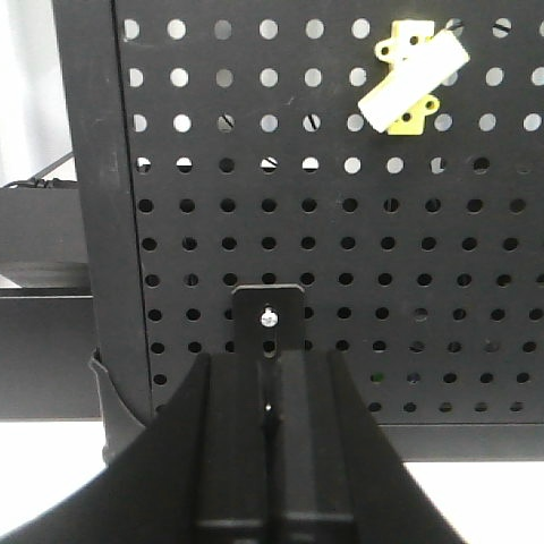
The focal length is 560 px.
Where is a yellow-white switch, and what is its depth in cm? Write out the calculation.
Position in the image: (408, 74)
Opposite edges: (373, 129), (435, 32)
Span in the image = sqrt((435 - 373)^2 + (129 - 32)^2) = 115 px
True span ≈ 3.6 cm
Depth = focal length * true span / span in the image = 560 * 3.6 / 115 = 17.5 cm
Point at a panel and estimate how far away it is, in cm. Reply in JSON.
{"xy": [485, 283], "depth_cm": 22.5}
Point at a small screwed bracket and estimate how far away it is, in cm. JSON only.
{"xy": [269, 312], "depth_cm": 22.9}
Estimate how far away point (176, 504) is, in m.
0.065
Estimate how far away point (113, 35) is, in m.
0.192
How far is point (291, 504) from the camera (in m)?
0.070
